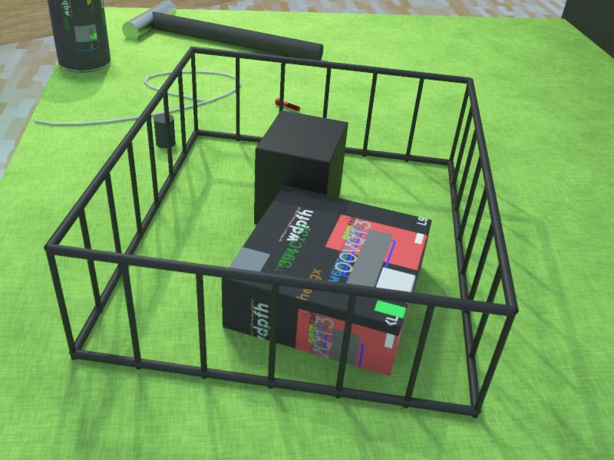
Pixel (54, 272) has a depth from the camera of 39.8 centimeters.
Measured from the camera, the cylinder at (161, 130) is 67.0 centimeters away.
A straight line from the box at (330, 254) to the cylinder at (161, 130) would be 28.4 centimeters long.
The scene depth at the box at (330, 254) is 47.9 centimeters.
The distance from the camera to pixel (27, 392) is 42.4 centimeters.
Pixel (543, 415) lies at roughly 43.6 centimeters from the camera.
Seen from the camera, pixel (325, 165) lies at a depth of 53.0 centimeters.
Along the camera's viewing axis, pixel (351, 286) is 37.5 centimeters out.
